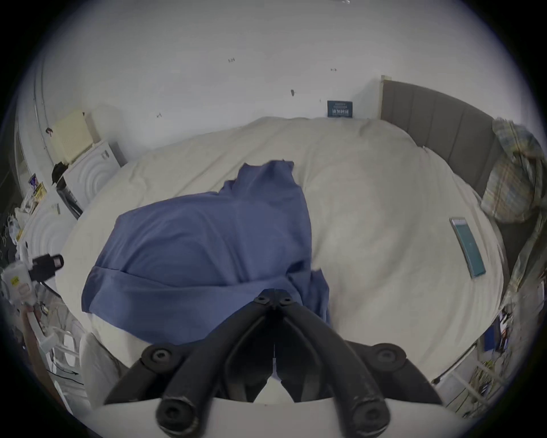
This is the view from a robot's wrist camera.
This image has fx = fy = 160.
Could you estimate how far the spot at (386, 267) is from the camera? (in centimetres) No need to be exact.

22 centimetres

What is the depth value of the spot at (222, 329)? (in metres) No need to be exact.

0.06 metres

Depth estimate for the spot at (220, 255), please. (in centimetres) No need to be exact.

27 centimetres

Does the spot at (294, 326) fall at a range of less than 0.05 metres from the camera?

No

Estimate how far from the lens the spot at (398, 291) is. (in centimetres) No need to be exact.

19 centimetres

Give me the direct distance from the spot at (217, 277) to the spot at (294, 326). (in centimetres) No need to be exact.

20 centimetres

